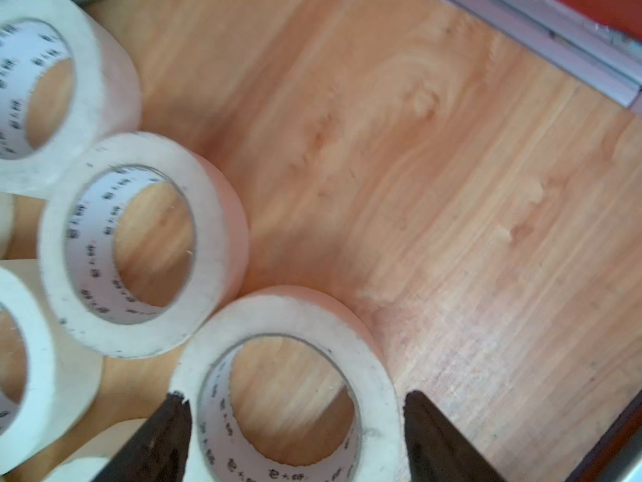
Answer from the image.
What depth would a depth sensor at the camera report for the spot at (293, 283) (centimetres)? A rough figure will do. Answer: 19 cm
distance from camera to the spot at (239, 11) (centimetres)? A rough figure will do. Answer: 20 cm
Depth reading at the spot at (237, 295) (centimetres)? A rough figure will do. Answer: 19 cm
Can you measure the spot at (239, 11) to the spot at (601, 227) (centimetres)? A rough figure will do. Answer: 25 cm
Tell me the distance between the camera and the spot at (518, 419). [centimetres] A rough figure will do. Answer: 18 cm
